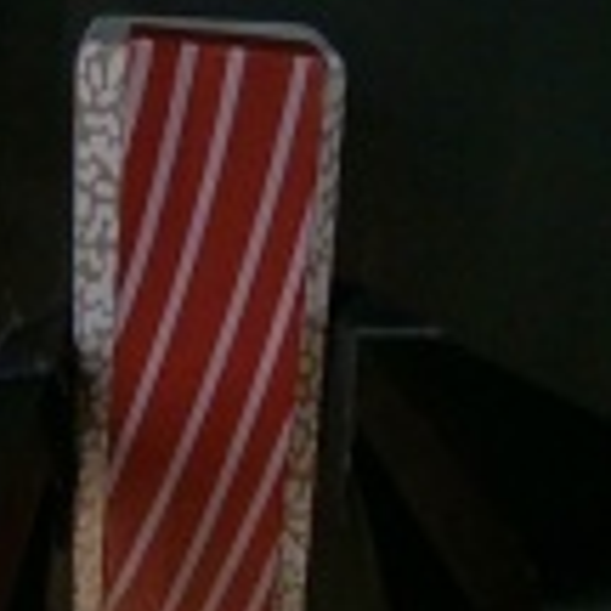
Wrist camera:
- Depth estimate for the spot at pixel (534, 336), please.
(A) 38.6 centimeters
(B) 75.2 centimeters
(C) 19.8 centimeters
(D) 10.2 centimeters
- C
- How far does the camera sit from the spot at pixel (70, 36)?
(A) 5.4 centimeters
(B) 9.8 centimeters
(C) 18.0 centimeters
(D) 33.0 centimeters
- C
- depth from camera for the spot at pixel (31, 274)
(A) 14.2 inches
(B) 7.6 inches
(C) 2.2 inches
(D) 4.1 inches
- B
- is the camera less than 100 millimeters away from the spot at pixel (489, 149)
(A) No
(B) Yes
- A
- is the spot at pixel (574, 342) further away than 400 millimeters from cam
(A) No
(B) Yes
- A
